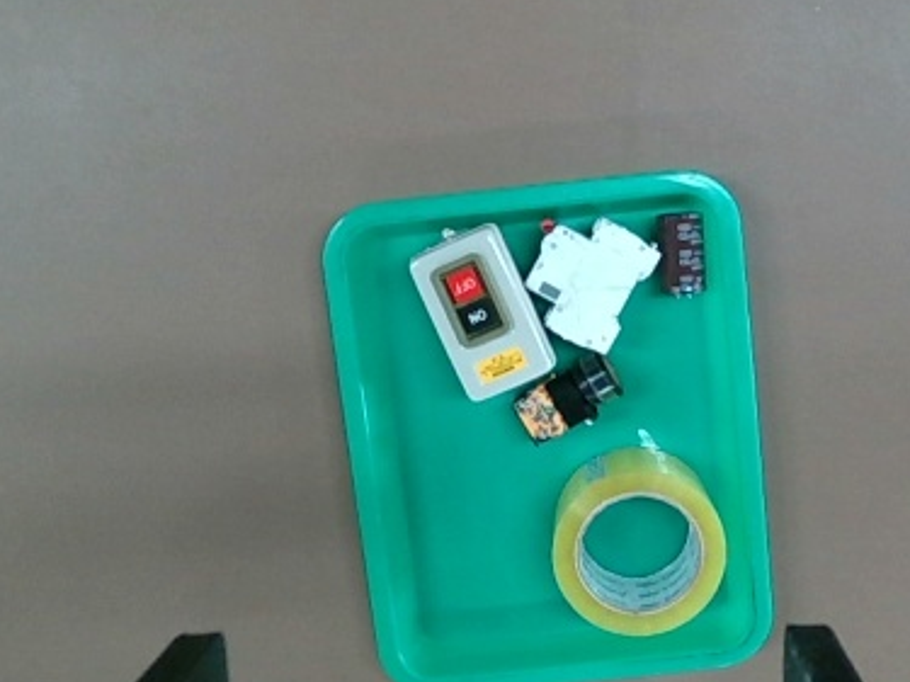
Q1. Is the breadth of the green tray smaller than 40 cm?
A1. Yep.

Q2. What would you say the width of the tape at pixel (651, 603) is? Reply in plain English.
A2. Roughly 10.7 cm.

Q3. What's the distance to the green tray from the camera position? Reply in plain English.
A3. The camera is 63.4 cm from the green tray.

Q4. The tape at pixel (651, 603) is how far from the camera? Reply in plain English.
A4. Somewhere near 60.9 cm.

